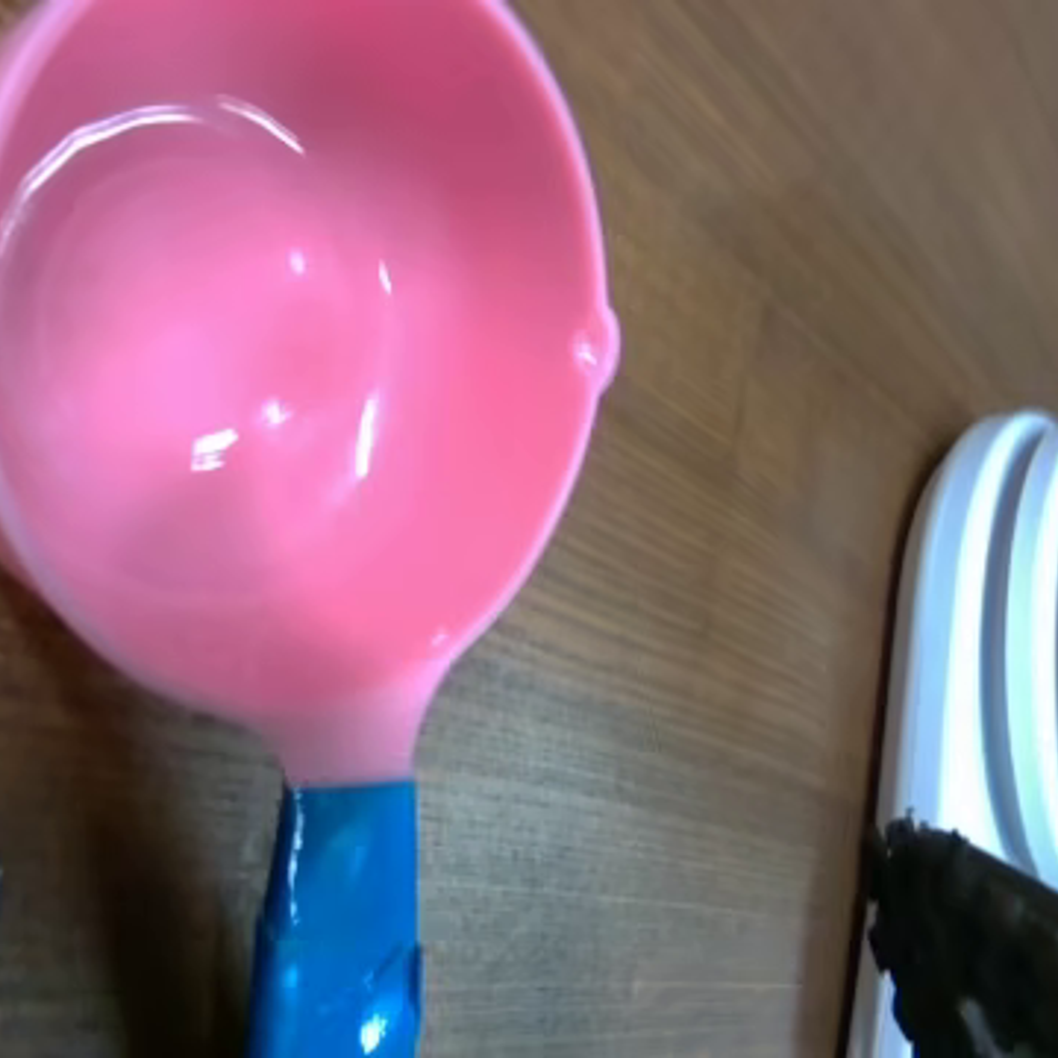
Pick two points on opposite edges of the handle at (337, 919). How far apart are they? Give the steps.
Real size ≈ 1.6 cm
Opposite edges: (260, 919), (415, 919)
Size in the image = 415 - 260 = 155 px
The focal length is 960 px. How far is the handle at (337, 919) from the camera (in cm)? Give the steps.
Distance = focal length * real size / size in the image = 960 * 1.6 / 155 = 9.9 cm
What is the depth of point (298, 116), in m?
0.113
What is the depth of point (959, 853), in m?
0.087
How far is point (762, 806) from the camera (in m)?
0.211
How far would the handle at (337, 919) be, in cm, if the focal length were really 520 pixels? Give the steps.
Distance = focal length * real size / size in the image = 520 * 1.6 / 155 = 5.4 cm
